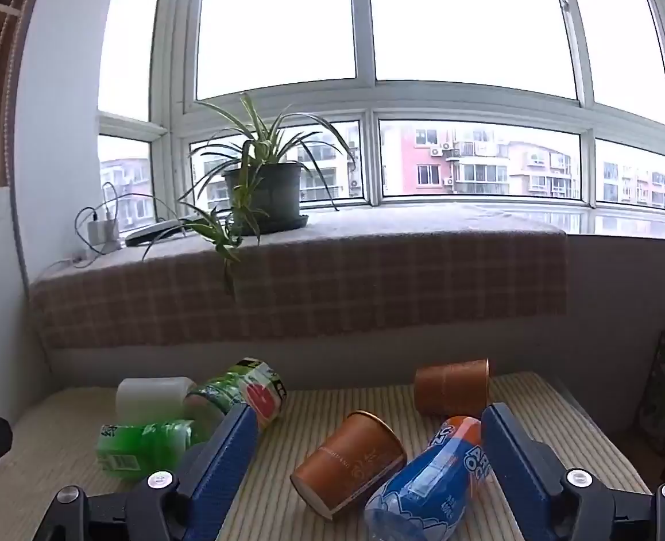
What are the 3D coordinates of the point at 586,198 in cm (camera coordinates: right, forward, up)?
(99.3, 113.1, 32.5)

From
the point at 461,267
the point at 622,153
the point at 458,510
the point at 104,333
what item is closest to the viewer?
the point at 458,510

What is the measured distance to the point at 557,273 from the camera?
43.9 centimetres

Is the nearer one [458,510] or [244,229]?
[458,510]

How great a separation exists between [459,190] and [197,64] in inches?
42.04

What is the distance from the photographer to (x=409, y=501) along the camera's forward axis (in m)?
0.191

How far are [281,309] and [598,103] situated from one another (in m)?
1.468

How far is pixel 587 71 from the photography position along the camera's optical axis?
3.249 ft

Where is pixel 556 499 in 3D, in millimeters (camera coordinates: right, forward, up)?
(50, 55, -51)

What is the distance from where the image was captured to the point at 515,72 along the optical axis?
42.20 inches

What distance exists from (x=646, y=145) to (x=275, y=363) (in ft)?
5.613

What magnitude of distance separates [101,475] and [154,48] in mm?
1318

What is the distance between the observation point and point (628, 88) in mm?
993

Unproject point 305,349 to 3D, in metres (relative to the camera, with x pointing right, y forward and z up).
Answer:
(-0.039, 0.485, -0.109)

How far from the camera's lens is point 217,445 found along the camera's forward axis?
0.086 meters

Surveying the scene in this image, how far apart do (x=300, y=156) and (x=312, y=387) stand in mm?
917

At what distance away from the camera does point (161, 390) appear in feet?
1.150

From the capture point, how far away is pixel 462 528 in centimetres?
21.4

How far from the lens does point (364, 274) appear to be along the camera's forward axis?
0.460 meters

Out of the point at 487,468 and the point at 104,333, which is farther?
the point at 104,333

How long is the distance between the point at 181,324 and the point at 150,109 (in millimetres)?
958

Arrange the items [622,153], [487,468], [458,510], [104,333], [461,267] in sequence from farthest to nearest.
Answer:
[622,153] → [104,333] → [461,267] → [487,468] → [458,510]
